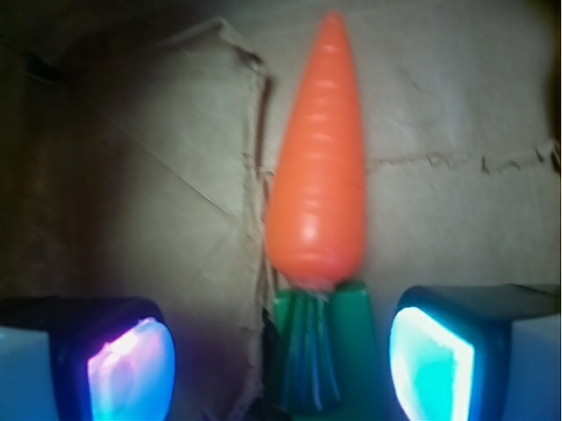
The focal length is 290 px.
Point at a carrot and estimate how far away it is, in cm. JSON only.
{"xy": [317, 210], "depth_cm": 8.2}
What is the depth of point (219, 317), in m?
0.107
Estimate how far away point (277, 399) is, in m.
0.085
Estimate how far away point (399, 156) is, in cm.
10.1
